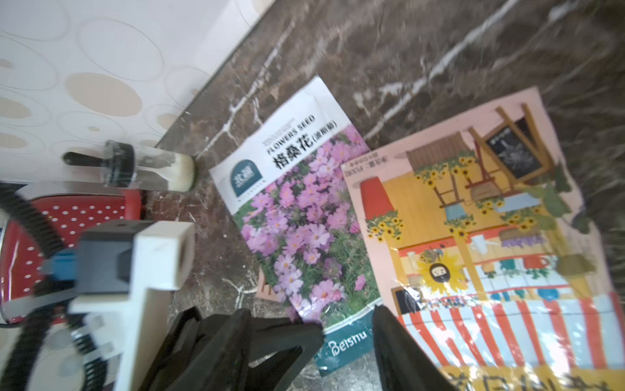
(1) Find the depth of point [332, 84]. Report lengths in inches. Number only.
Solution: 8.6
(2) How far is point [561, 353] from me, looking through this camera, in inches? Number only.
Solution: 4.4
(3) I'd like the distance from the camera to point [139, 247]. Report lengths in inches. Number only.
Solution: 4.3
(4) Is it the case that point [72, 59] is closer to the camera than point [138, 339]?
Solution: No.
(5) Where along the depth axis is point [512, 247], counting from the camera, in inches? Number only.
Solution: 4.7
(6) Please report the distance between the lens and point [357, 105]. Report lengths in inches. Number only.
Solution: 7.9
